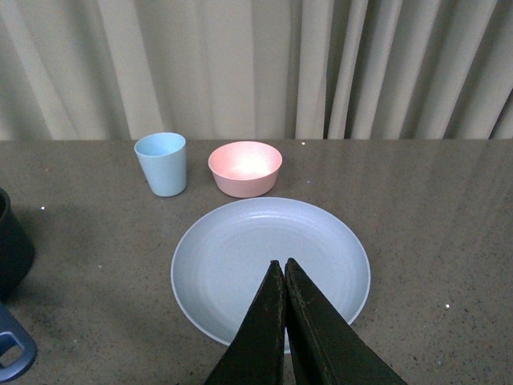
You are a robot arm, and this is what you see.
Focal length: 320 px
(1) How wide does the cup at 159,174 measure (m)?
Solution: 0.064 meters.
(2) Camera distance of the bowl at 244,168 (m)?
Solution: 0.565 meters.
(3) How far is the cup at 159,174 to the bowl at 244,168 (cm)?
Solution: 15.3 centimeters.
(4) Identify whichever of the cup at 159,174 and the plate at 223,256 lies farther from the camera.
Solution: The cup.
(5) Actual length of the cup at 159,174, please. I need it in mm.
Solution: 101 millimeters.
